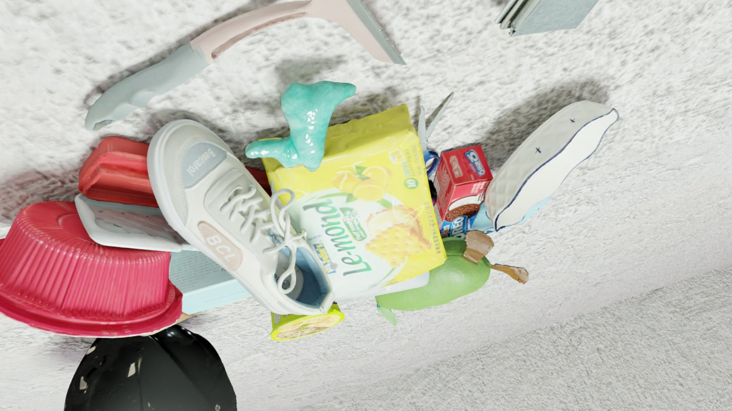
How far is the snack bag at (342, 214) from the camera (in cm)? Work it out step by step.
Opposite edges: (336, 124), (389, 293)
True span ≈ 20.0 cm
Span in pixels = √((389 − 336)² + (293 − 124)²) = 177 px
Focal length ≈ 520 px
Depth = focal length × true span ÷ span in pixels = 520 × 20.0 ÷ 177 = 58.8 cm
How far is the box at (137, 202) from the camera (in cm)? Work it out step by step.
Opposite edges: (106, 137), (158, 251)
True span ≈ 12.8 cm
Span in pixels = √((158 − 106)² + (251 − 137)²) = 125 px
Depth = focal length × true span ÷ span in pixels = 520 × 12.8 ÷ 125 = 53.2 cm
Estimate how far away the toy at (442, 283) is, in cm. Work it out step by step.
Opposite edges: (381, 314), (524, 268)
True span ≈ 23.0 cm
Span in pixels = √((524 − 381)² + (314 − 268)²) = 150 px
Depth = focal length × true span ÷ span in pixels = 520 × 23.0 ÷ 150 = 79.7 cm
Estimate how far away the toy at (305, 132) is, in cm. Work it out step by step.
Opposite edges: (326, 81), (284, 167)
True span ≈ 8.5 cm
Span in pixels = √((326 − 284)² + (167 − 81)²) = 96 px
Depth = focal length × true span ÷ span in pixels = 520 × 8.5 ÷ 96 = 46.0 cm
